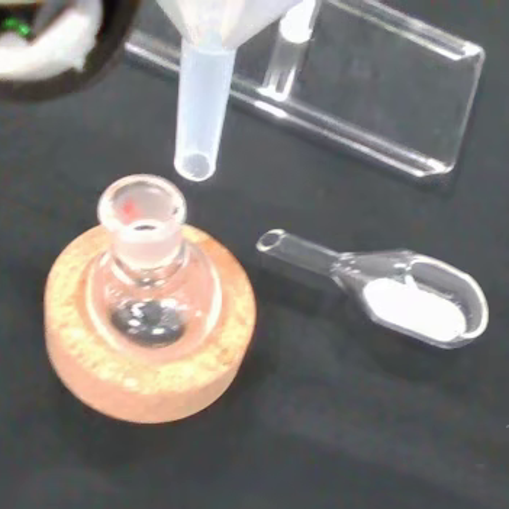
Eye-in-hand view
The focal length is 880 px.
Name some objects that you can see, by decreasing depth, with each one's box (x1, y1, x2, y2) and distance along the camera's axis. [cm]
clear plastic tray: [126, 0, 484, 180]; 46.5 cm
glass weighing scoop: [257, 229, 489, 349]; 39.5 cm
white powder: [363, 278, 467, 342]; 39.3 cm
round-bottom glass flask: [86, 175, 222, 363]; 31.9 cm

